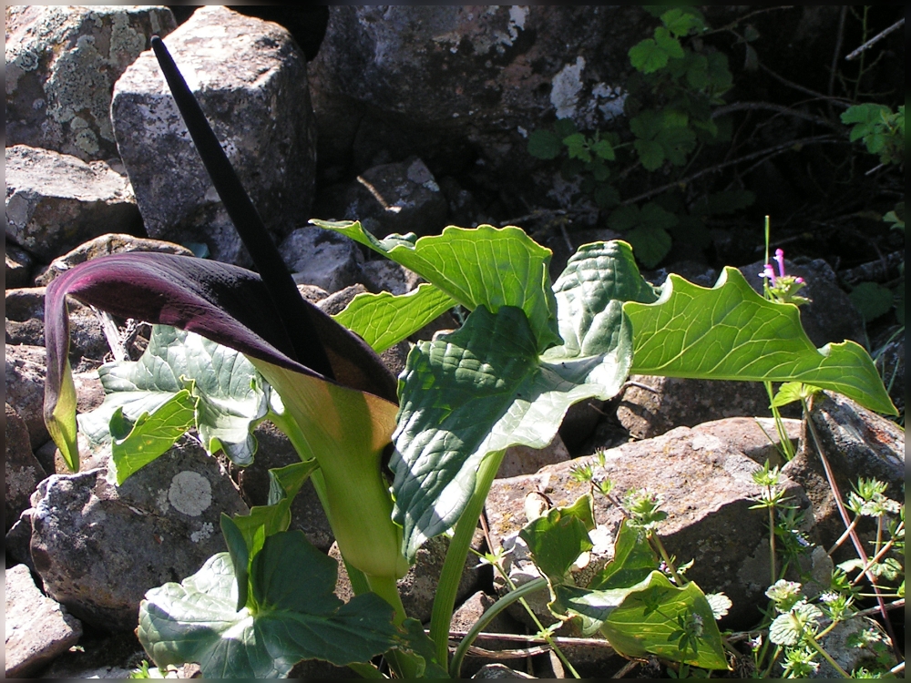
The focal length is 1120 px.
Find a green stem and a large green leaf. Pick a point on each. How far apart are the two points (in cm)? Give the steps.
Green stem: pixel (459, 556), depth ≈ 59.7 cm
Large green leaf: pixel (507, 387), depth ≈ 53.9 cm
Offset across the image ≈ 9.6 cm
Depth offset = 59.7 - 53.9 = 5.8 cm
Total distance = sqrt(offset across the image^2 + depth offset^2) = sqrt(9.6^2 + 5.8^2) = 11.2 cm
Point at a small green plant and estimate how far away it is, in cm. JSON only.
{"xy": [421, 416], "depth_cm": 52.2}
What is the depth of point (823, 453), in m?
0.70
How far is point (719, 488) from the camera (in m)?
0.69
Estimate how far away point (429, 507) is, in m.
0.49
